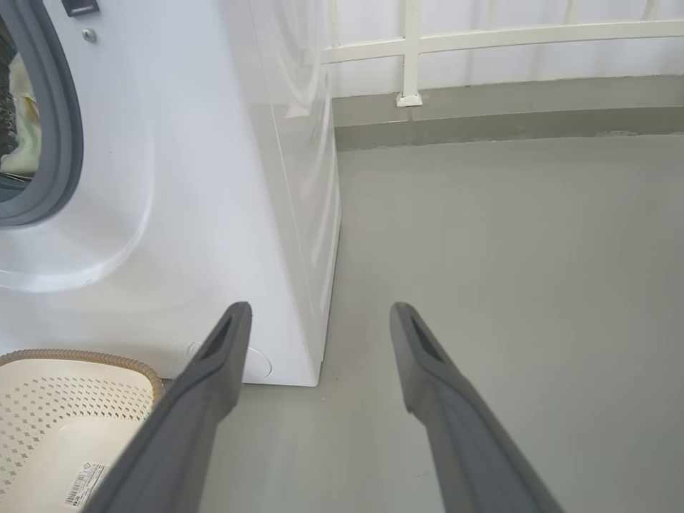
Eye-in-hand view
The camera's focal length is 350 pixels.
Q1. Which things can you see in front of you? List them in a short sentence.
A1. I can see a washing machine, a basket, a railing, a raised ledge and my two gripper fingers.

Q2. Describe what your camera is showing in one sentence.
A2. My gripper is held over a smooth grey floor, with a white front-loading machine and a cream basket on the left and a pale railing along the back.

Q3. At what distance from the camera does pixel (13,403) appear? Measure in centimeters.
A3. 39.3 cm.

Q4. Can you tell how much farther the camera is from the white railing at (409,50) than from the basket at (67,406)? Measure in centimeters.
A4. The white railing at (409,50) sits 44.9 cm further back.

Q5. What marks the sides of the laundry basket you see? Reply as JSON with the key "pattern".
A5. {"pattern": "small punched holes"}

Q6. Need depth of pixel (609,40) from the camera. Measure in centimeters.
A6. It's about 95.9 cm away.

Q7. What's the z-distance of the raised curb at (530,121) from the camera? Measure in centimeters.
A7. It's about 95.2 cm away.

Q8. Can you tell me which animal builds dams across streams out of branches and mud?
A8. Beavers build dams out of branches and mud.

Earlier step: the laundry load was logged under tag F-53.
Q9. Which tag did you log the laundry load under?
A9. Tag F-53

